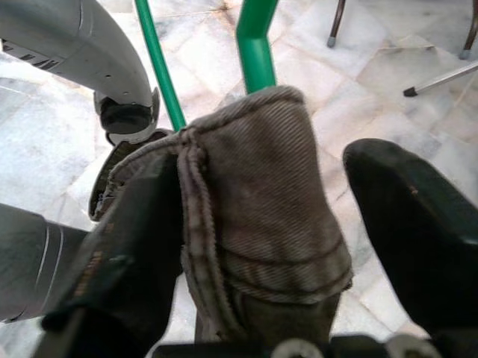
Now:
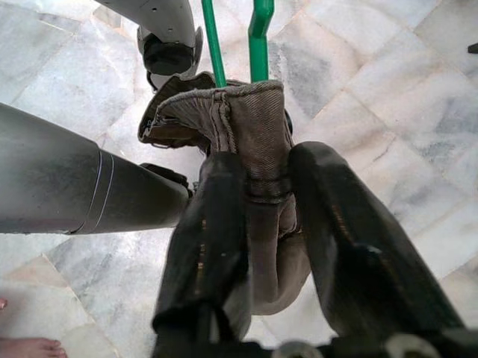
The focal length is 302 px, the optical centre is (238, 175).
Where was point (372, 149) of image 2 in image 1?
[334, 188]
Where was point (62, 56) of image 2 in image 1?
[18, 118]
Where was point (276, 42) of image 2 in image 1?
[234, 94]
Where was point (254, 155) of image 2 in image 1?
moved
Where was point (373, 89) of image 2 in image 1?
[328, 132]
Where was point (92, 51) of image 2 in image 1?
[50, 111]
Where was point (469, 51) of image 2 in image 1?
[405, 95]
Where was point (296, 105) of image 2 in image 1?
hidden
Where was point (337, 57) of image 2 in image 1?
hidden
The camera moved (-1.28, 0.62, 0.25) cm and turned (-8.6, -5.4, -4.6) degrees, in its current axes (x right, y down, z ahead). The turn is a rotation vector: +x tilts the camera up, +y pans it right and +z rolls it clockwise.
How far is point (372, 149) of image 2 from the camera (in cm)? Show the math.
Match in image 1: (334, 188)
Lens distortion: small
Without the rotation = (334, 188) rotated by (8.6, 5.4, 4.6) degrees = (367, 151)
Shift in x = 367 - 372 = -5 px, too small to triangulate
Depth by eye ≈ 79.9 cm
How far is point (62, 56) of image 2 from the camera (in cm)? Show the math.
Match in image 1: (18, 118)
Lens distortion: small
Without the rotation = (18, 118) rotated by (8.6, 5.4, 4.6) degrees = (57, 58)
Shift in x = 57 - 62 = -5 px, too small to triangulate
Depth by eye ≈ 86.3 cm
